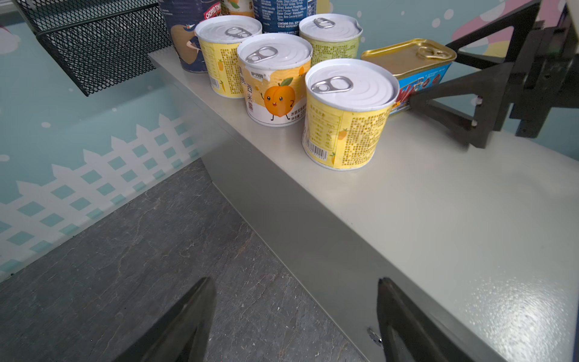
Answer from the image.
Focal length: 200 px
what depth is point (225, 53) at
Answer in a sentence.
In this image, the depth of point (225, 53) is roughly 8.6 in.
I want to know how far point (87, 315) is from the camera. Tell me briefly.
The scene depth at point (87, 315) is 16.5 in.
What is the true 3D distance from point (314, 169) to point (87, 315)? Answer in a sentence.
The direct distance between point (314, 169) and point (87, 315) works out to 22.5 in.
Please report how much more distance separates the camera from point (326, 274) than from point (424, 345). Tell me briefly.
Depth-wise, point (326, 274) exceeds point (424, 345) by 8.2 in.
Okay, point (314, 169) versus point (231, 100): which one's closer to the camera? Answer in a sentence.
From the camera's viewpoint, the closer of point (314, 169) and point (231, 100) is point (314, 169).
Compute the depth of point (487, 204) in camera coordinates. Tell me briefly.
Point (487, 204) appears at a camera distance of 6.6 in.
